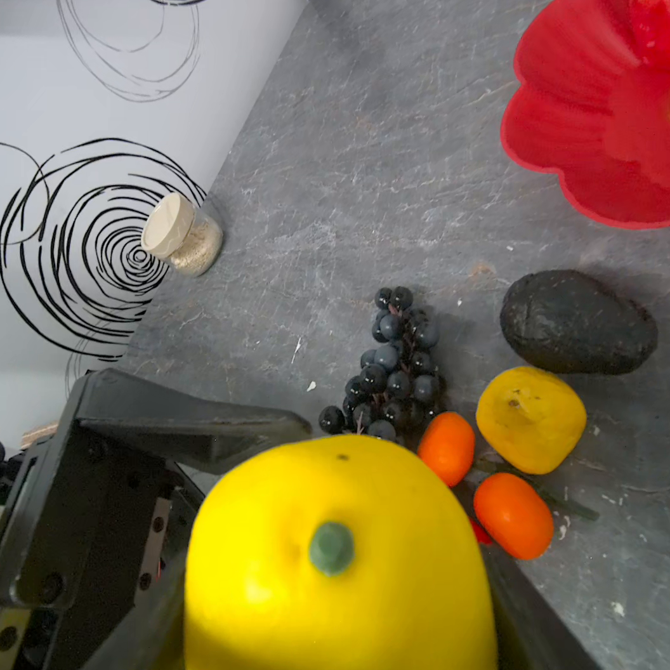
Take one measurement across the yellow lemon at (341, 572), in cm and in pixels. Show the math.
Real size ≈ 5.2 cm
Edges: (186, 572), (485, 572)
Size in pixels = 485 − 186 = 299 px
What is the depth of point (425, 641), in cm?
6.5
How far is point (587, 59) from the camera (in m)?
0.321
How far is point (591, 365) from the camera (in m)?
0.229
